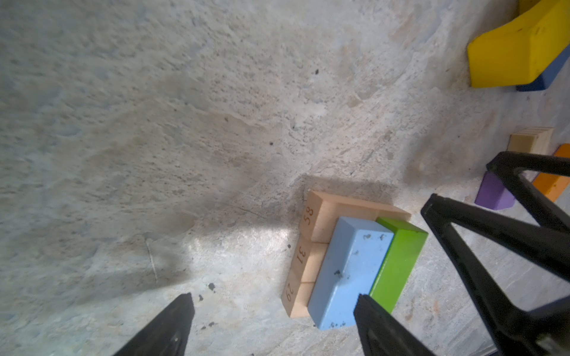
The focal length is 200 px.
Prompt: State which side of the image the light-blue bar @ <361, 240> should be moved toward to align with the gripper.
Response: left

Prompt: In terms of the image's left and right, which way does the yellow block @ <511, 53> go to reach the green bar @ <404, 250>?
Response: left

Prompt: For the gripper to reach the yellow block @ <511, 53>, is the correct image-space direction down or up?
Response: up

